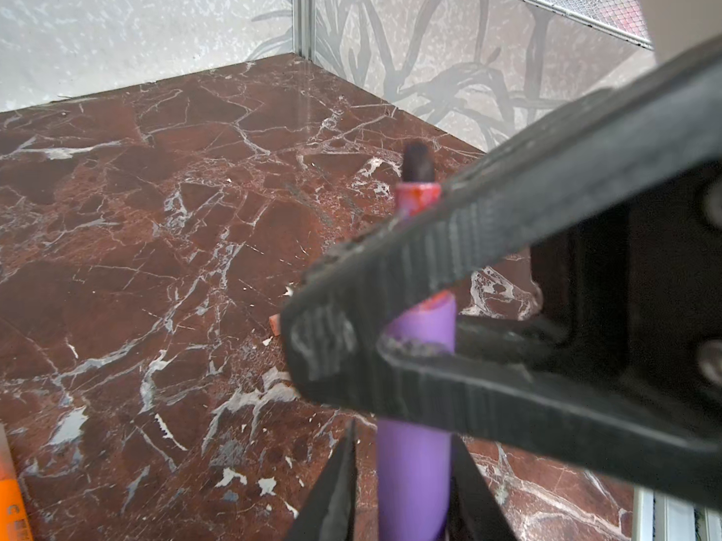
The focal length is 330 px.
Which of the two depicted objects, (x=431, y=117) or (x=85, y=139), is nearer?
(x=85, y=139)

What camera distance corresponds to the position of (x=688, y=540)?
0.681ft

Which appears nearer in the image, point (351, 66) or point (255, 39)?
point (255, 39)

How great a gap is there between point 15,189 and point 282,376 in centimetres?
30.9

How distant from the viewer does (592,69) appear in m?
0.446

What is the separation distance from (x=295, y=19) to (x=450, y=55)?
333mm

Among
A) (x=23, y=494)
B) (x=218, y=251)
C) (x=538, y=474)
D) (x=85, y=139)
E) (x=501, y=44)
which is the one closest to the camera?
(x=23, y=494)

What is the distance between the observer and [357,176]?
437 millimetres

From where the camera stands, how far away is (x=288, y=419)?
240 millimetres

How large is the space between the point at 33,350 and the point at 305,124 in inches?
14.93

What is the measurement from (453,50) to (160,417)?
0.622m

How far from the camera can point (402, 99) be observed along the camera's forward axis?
0.661 m

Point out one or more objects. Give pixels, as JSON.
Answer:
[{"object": "purple pen", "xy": [413, 458]}]

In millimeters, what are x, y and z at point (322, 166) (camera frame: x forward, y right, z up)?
(441, -47, 128)

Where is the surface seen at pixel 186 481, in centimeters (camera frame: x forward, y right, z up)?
(21.3, -10.2, -11.7)

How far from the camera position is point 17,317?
269mm

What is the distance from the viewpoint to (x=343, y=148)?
1.556 feet

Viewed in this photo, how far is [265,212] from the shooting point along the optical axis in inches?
14.60
